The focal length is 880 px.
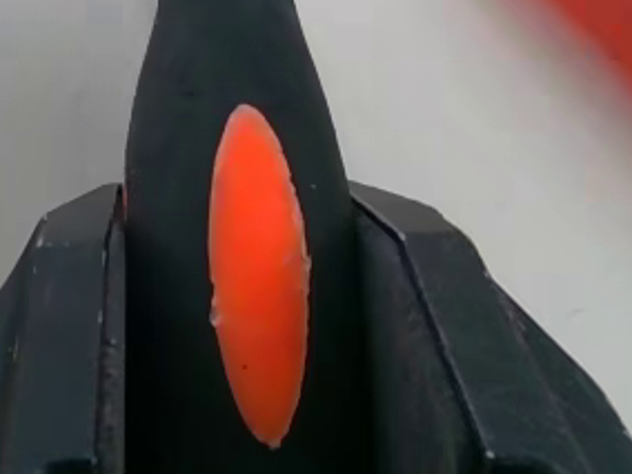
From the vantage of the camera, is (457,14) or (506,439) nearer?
(506,439)

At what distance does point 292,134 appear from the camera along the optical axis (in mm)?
81

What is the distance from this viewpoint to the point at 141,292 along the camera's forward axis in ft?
0.254

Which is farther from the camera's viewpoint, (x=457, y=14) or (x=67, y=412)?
(x=457, y=14)

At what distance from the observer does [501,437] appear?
6.3 centimetres

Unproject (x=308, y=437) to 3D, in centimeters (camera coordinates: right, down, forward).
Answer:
(-0.1, 1.7, 7.5)

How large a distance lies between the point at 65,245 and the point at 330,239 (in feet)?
0.076

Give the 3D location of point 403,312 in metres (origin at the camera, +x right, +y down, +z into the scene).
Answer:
(0.007, 0.006, 0.072)

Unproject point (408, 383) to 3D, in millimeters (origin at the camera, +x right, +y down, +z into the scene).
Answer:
(7, 11, 71)

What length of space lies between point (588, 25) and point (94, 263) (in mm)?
88

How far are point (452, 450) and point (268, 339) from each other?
1.8cm

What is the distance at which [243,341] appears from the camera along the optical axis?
0.074 m

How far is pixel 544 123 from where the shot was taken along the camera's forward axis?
0.431ft

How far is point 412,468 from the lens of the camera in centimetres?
7.0

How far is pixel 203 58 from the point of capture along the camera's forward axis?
0.273 ft

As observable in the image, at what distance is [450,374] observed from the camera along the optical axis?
0.216ft

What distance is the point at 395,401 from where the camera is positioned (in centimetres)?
7.3

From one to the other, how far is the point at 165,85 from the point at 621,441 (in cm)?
4.8

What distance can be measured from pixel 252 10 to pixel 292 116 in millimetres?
13
